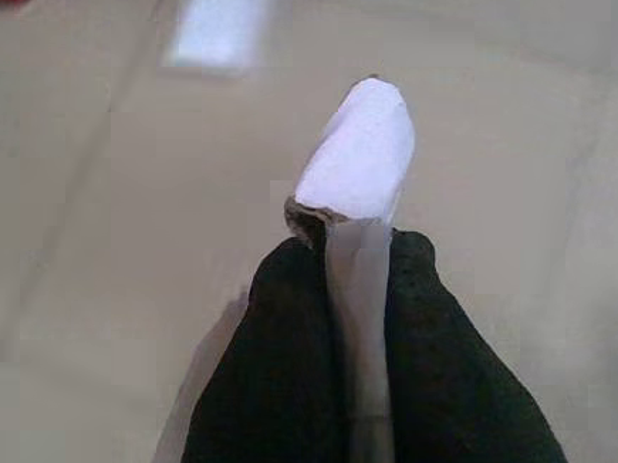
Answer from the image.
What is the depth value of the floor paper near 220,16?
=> About 30.0 in.
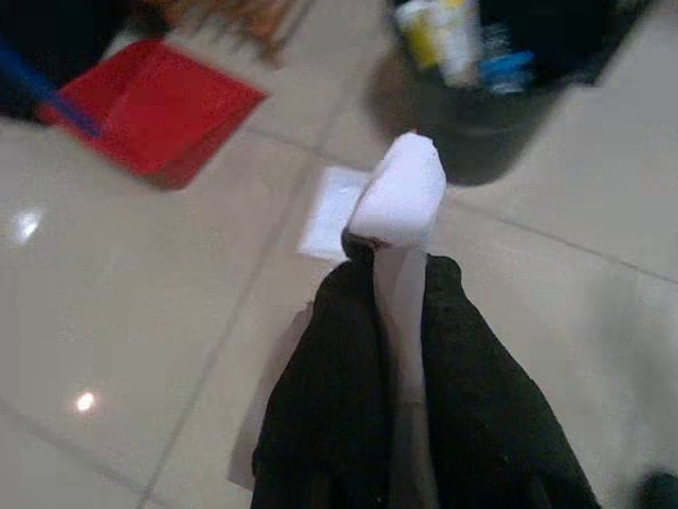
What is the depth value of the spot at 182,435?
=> About 26.2 in.
